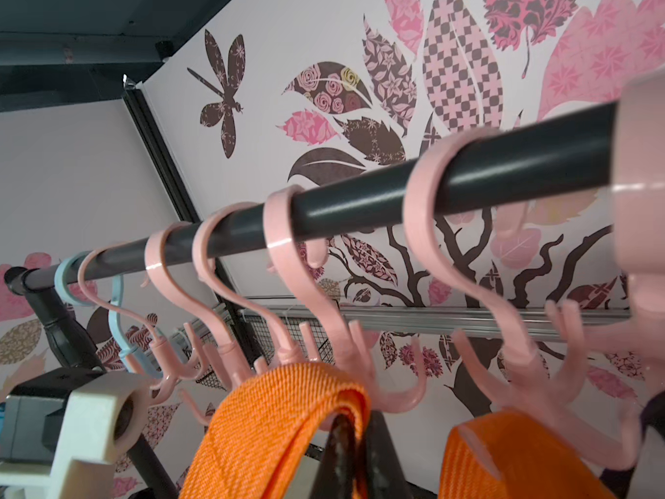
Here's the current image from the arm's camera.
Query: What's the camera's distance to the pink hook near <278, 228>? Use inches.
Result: 4.7 in.
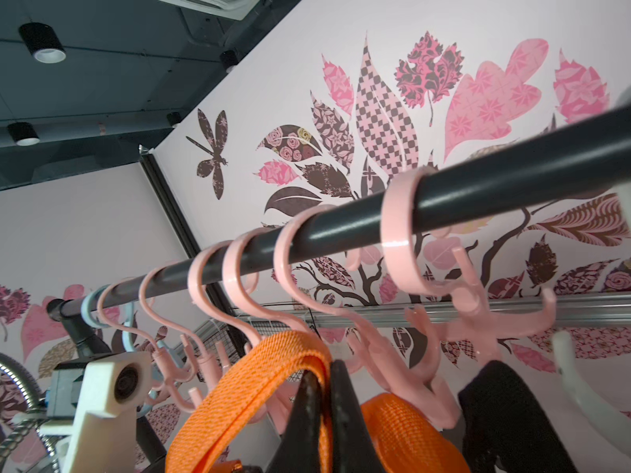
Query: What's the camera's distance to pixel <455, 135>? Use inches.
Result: 14.6 in.
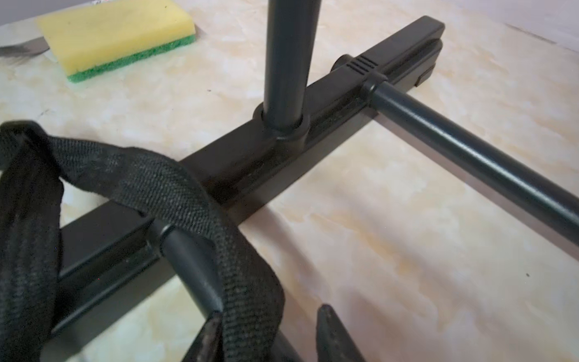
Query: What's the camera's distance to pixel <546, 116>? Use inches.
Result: 10.2 in.
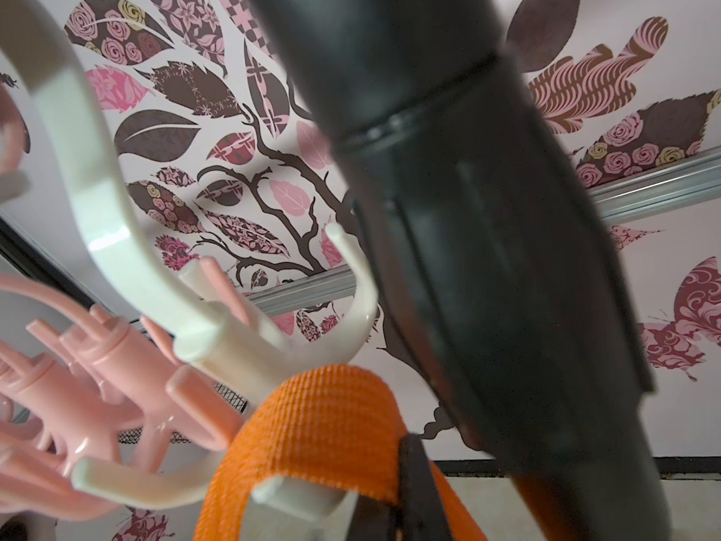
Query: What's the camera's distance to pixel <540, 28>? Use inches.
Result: 12.4 in.
